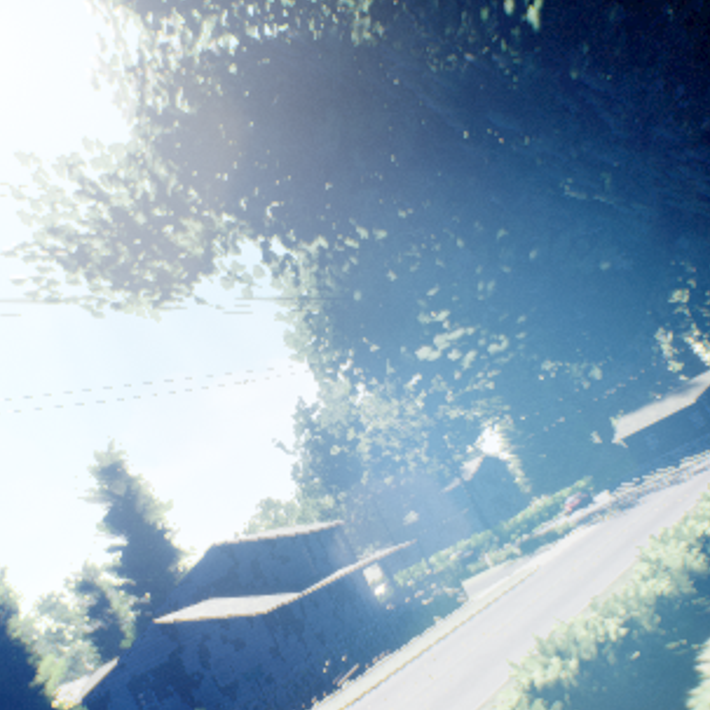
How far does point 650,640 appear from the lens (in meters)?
13.1

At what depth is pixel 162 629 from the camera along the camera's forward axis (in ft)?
129

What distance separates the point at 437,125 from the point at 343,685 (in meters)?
27.6

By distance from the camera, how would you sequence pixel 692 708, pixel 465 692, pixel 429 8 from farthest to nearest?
pixel 465 692
pixel 692 708
pixel 429 8

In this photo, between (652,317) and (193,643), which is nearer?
(652,317)

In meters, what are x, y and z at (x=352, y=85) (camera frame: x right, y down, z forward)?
(-0.06, -3.02, 8.96)

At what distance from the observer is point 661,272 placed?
1222cm

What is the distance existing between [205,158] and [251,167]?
384 centimetres

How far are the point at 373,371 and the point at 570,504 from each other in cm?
6144

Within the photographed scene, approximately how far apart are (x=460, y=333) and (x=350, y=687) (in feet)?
68.6

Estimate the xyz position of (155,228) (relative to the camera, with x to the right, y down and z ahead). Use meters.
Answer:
(-3.51, -2.13, 13.16)

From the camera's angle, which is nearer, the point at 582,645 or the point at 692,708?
the point at 692,708

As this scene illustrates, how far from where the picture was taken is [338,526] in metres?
56.6

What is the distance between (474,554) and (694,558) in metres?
56.3

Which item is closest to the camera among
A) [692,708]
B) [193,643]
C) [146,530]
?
[692,708]

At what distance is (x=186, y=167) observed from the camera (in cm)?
1383

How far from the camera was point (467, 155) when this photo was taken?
9.43 metres

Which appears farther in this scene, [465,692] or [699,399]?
[699,399]

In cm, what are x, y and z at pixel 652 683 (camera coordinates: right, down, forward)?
(514, 576, 1286)

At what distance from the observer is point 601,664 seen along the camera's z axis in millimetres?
12346

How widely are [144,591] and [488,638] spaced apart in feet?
163

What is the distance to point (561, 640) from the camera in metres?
12.5

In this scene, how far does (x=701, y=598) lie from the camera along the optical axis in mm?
16384
